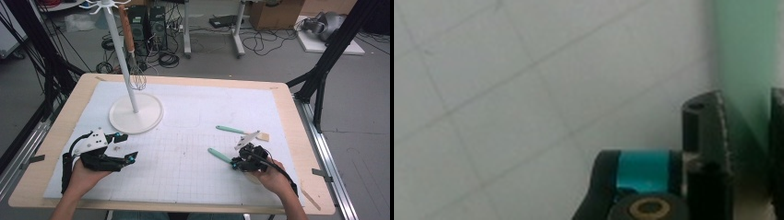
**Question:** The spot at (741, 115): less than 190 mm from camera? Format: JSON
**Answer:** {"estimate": true}

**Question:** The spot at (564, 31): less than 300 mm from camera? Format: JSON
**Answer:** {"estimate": true}

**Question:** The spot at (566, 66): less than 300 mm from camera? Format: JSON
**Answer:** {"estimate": true}

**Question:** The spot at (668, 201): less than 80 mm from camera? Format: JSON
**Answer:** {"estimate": true}

